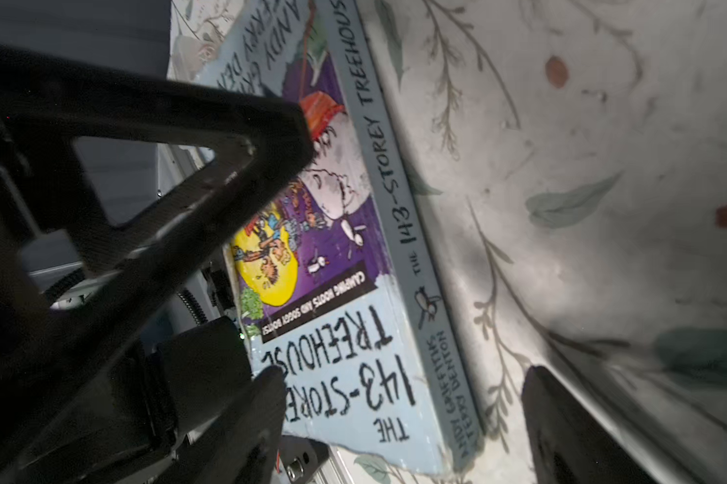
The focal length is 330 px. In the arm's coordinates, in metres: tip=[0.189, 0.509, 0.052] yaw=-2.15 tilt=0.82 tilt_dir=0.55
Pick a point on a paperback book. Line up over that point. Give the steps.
Paperback book: at (339, 266)
Going straight down, the gripper lands at: (474, 331)
Gap right in the picture ≈ -0.051 m
Gap up in the picture ≈ 0.017 m
Picture right, in the arm's axes = (cos(yaw), sin(yaw)) = (cos(-2.15), sin(-2.15)) = (-0.547, -0.837)
Picture up, in the arm's axes = (-sin(yaw), cos(yaw)) = (0.837, -0.547)
Move = gap right · picture right + gap up · picture up = -0.051 · (-0.547, -0.837) + 0.017 · (0.837, -0.547) = (0.042, 0.033) m
Target = tip + move = (0.189, 0.509) + (0.042, 0.033) = (0.231, 0.542) m
Length of the move = √(0.042² + 0.033²) = 0.053 m
Already lined up (within 0.02 m)? 0.053 ≥ 0.02, so no
